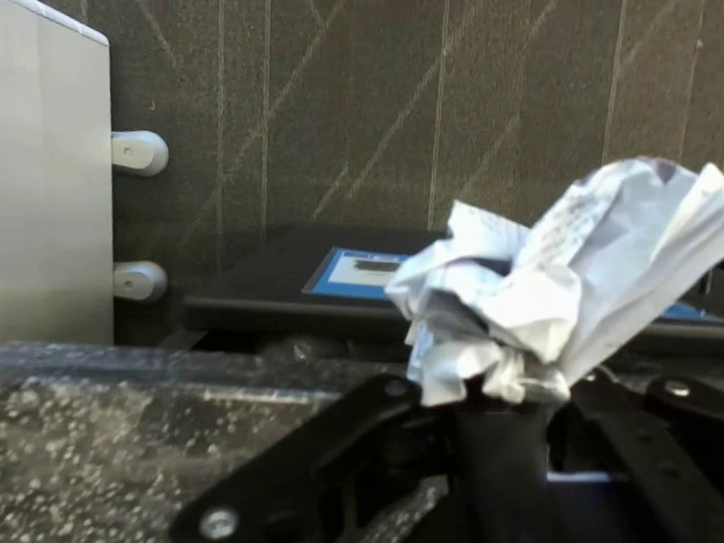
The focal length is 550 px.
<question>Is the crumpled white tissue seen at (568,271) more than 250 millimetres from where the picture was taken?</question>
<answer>no</answer>
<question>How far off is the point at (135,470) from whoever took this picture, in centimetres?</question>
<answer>18 centimetres</answer>
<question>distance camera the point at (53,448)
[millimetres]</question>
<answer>179 millimetres</answer>
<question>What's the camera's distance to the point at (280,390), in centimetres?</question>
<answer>18 centimetres</answer>
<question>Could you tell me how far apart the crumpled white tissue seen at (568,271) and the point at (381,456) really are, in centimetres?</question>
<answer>5 centimetres</answer>
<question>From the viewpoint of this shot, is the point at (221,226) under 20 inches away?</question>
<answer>no</answer>
